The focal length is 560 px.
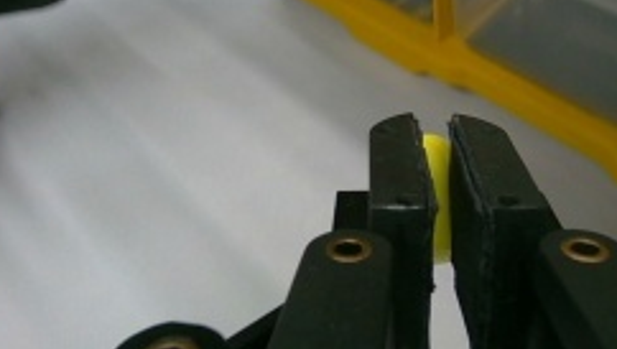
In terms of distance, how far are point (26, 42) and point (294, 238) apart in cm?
25.3

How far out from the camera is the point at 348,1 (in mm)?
303

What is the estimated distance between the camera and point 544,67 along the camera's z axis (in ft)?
0.755

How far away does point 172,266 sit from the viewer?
0.843 feet

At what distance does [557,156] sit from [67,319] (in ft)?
0.735

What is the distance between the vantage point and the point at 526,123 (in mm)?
255

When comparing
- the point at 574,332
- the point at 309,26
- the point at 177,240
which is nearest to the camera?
the point at 574,332

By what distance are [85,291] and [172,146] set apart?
8.1 cm

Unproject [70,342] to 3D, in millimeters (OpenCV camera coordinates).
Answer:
(-95, 68, 247)

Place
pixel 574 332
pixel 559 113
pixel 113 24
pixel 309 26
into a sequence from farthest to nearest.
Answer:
pixel 113 24
pixel 309 26
pixel 559 113
pixel 574 332

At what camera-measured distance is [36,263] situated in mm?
275

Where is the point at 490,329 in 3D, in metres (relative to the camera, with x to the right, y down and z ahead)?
(0.027, 0.023, 0.081)

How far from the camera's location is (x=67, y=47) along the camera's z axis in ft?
1.225

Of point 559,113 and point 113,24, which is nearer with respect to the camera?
point 559,113

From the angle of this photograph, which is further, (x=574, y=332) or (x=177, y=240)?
(x=177, y=240)

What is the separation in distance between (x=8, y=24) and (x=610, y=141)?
391mm

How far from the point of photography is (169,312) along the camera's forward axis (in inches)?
9.63

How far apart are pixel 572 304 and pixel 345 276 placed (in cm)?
2.6

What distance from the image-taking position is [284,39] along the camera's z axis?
33.3 centimetres

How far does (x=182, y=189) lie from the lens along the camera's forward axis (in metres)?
0.282

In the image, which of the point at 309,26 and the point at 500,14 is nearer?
the point at 500,14

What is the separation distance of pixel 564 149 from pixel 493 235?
192 mm

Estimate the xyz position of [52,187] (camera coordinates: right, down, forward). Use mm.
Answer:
(-128, 5, 302)
